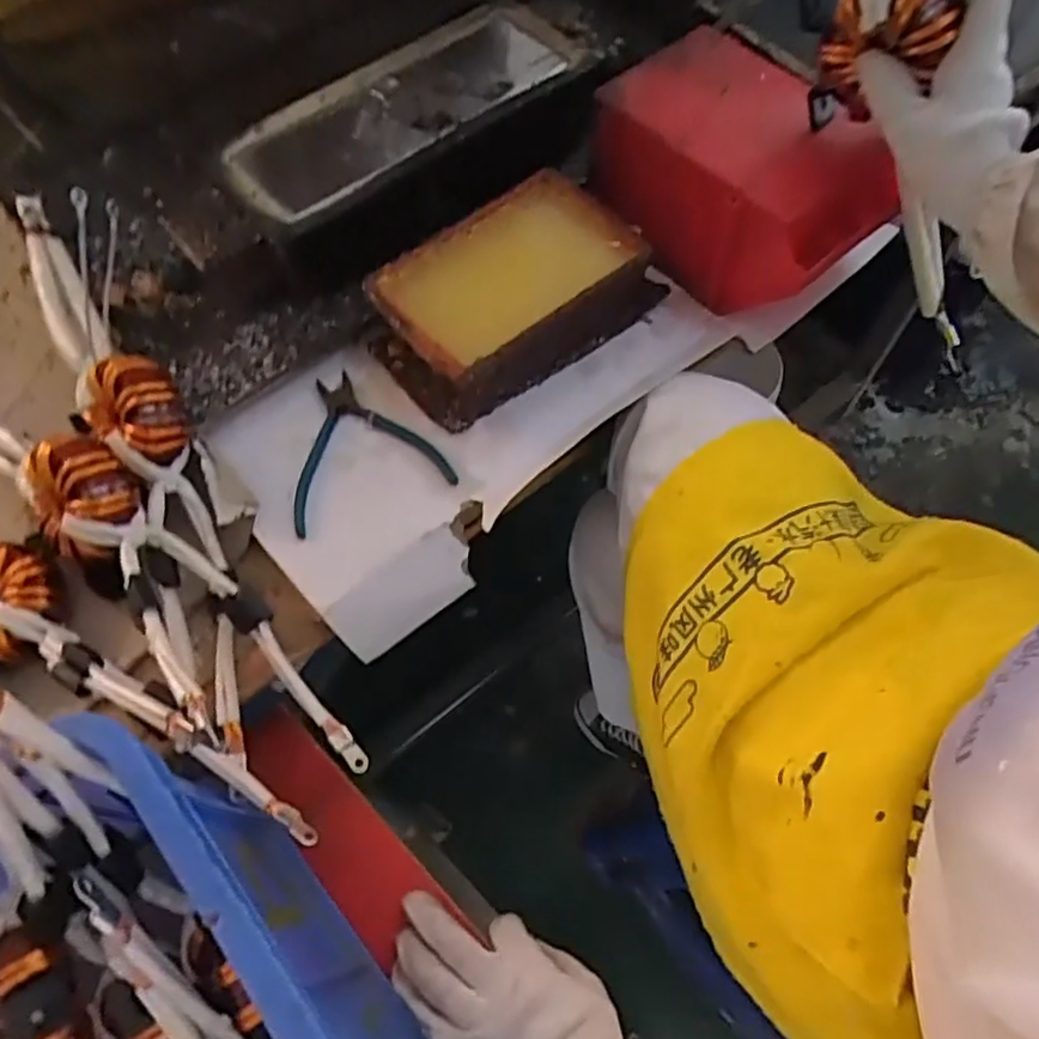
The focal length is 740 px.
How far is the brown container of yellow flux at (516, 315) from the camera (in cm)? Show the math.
Edge pixels: (389, 373), (631, 226)
True span across the line of sight ≈ 23.4 cm
Span in pixels = √((631 - 389)² + (373 - 226)²) = 283 px
Depth = focal length · true span / span in pixels = 740 · 23.4 / 283 = 61.2 cm
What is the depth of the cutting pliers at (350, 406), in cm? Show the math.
Edge pixels: (294, 531), (457, 474)
True span across the line of sight ≈ 13.9 cm
Span in pixels = √((457 - 294)² + (531 - 474)²) = 173 px
Depth = focal length · true span / span in pixels = 740 · 13.9 / 173 = 59.5 cm
